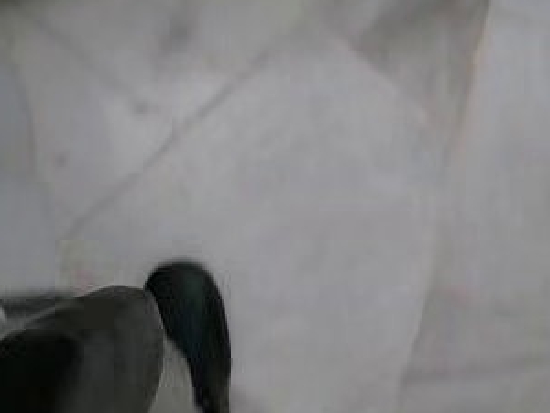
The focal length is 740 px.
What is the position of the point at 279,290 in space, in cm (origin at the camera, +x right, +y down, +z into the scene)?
(0.4, 7.4, 64.5)

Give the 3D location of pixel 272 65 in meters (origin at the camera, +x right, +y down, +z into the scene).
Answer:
(-0.003, -0.123, 0.652)

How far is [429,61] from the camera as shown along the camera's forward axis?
66.3 centimetres

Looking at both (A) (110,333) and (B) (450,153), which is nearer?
(A) (110,333)

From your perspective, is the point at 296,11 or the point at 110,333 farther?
the point at 296,11

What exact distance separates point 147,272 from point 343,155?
20.0 centimetres

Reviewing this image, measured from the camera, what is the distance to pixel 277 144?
650 millimetres

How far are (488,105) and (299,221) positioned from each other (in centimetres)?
19.9

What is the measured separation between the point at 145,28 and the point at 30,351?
23.74 inches

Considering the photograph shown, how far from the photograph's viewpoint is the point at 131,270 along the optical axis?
638mm

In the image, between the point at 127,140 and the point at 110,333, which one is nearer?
the point at 110,333

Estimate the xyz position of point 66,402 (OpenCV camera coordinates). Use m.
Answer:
(-0.019, 0.018, 0.068)

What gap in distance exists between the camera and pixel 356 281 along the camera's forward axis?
0.649 m

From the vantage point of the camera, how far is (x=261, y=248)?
645 mm

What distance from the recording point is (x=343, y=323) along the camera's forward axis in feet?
2.119

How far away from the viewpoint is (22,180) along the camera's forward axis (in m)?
0.635

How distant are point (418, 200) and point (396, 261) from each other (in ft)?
0.188

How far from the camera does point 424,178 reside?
0.657 meters

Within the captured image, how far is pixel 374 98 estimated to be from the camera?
0.658m

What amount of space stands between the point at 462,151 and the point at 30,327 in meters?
0.617

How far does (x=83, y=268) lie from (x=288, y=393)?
20.9 cm
